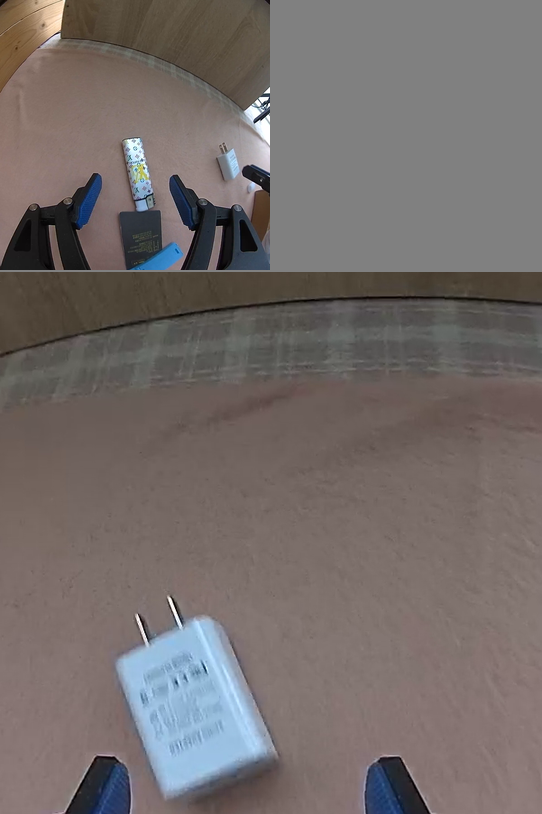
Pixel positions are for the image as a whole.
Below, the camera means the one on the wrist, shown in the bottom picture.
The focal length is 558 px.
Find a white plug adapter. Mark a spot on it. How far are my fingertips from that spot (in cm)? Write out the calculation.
Where the fingertips would meet: at (250, 776), depth: about 12.9 cm
White plug adapter: at (195, 709), depth: about 14.9 cm
Forward = object depth - fingertip depth = 14.9 - 12.9 = 2.0 cm
Right of the fingertips: about -1.5 cm
Down from the fingertips: about -1.3 cm
Total distance = sqrt(forward^2 + right^2 + down^2) = sqrt(2.0^2 + (-1.5)^2 + (-1.3)^2) = 2.8 cm
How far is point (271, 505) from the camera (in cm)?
19.0
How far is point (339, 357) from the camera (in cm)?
20.6
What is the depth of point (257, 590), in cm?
18.0
